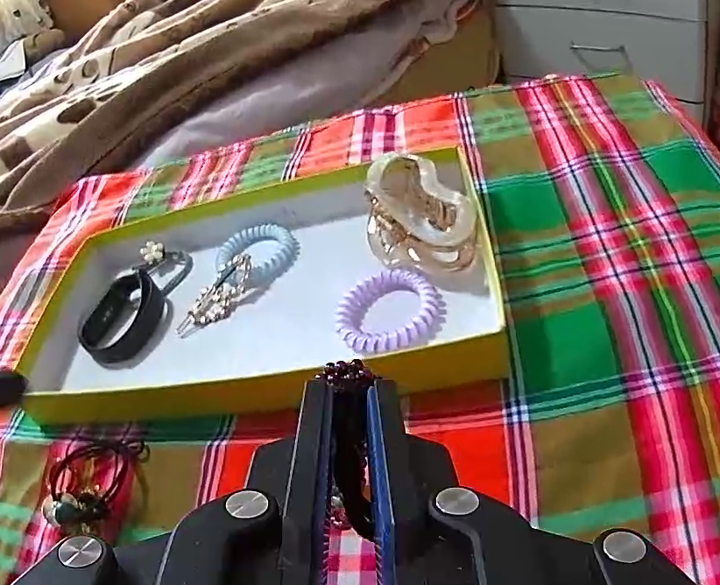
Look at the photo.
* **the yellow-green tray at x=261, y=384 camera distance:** 234 mm.
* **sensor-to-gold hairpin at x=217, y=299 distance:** 313 mm.
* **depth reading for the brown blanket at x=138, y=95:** 632 mm.
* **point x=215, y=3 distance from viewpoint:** 1021 mm.
